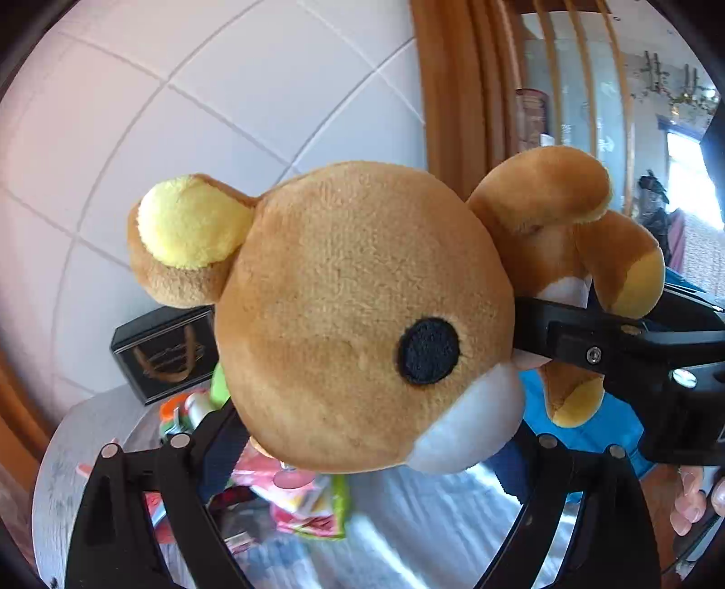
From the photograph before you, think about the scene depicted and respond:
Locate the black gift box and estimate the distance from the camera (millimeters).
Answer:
(163,349), 494 millimeters

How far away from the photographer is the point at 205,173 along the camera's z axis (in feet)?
1.733

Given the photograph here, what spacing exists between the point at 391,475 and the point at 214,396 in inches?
12.15

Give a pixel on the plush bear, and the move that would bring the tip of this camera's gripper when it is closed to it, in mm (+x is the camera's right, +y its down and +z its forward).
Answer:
(363, 313), offset (1, -33, -77)

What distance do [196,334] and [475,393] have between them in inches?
24.20

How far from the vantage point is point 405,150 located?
0.797 metres

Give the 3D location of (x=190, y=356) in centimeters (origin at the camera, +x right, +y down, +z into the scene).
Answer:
(-38.7, 11.4, 53.6)

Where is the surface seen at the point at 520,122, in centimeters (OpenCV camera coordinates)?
(72.0, -83.1, 90.1)

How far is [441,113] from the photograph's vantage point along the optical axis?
0.681m

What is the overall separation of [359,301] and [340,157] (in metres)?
0.767

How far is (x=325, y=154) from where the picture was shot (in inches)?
26.46

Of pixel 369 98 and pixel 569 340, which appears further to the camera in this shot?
pixel 369 98

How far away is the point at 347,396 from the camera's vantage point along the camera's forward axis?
54 mm

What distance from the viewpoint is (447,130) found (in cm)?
71.9

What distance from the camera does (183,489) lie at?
5.0 cm

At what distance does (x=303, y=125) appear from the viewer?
60.5cm

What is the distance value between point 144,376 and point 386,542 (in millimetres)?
591

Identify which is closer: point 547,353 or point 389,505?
point 547,353

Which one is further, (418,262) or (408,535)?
(408,535)

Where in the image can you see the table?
(73, 458)
